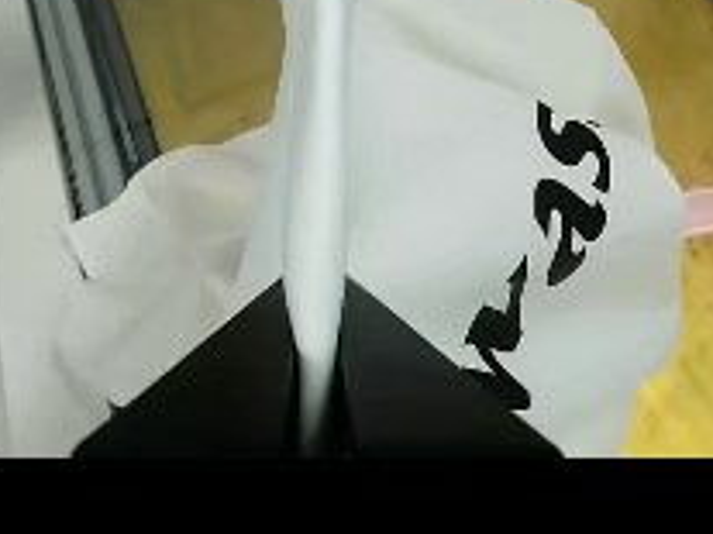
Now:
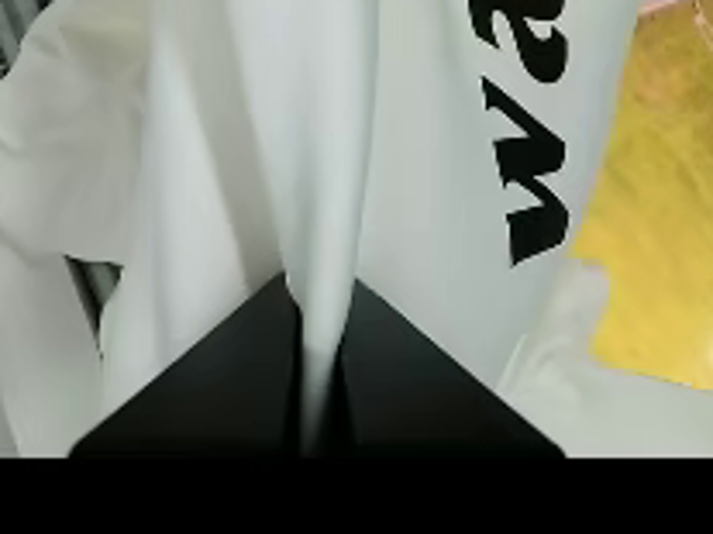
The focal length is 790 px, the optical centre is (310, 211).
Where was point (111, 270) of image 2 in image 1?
hidden
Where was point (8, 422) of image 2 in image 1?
out of view
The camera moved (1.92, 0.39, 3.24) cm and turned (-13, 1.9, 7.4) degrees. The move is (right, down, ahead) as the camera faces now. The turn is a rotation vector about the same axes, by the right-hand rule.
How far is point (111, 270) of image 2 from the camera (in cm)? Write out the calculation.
Match in image 1: hidden, so can't triangulate
Depth by eye ≈ 45.6 cm
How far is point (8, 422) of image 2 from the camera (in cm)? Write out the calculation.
Match in image 1: out of view, so can't triangulate
Depth by eye ≈ 44.8 cm
